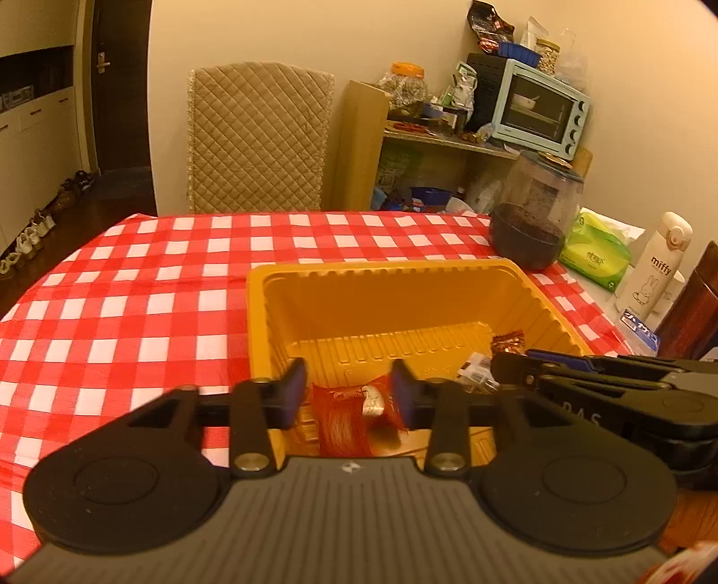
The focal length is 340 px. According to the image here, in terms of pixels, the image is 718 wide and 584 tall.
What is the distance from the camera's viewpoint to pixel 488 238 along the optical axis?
49.4cm

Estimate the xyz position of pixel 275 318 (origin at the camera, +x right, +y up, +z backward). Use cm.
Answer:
(-6.1, -2.9, -26.9)

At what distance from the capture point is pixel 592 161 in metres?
1.014

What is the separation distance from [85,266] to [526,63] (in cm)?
126.9

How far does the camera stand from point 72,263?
12.71 inches

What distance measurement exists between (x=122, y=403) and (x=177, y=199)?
3.852 feet

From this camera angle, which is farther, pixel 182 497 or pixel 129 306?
pixel 129 306

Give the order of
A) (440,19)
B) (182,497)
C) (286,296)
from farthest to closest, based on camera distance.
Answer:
(440,19) > (286,296) > (182,497)

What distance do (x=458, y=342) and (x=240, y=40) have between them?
115.5 centimetres

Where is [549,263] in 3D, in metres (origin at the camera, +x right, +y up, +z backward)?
(0.305, 0.031, -0.446)

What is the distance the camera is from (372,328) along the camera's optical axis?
0.313 metres

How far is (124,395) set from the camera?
0.215 metres

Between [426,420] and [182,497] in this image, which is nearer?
[182,497]

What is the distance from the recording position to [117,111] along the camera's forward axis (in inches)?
80.12

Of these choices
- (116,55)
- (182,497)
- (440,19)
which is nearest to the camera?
(182,497)

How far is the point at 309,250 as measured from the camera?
1.359 ft

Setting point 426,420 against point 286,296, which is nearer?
point 426,420

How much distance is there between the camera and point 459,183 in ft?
4.437

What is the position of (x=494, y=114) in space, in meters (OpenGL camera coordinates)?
(0.485, 0.568, -0.946)

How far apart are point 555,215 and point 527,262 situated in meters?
0.083

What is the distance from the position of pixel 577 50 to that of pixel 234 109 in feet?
4.295

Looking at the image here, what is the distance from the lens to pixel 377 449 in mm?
219

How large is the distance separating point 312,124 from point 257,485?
1029 millimetres
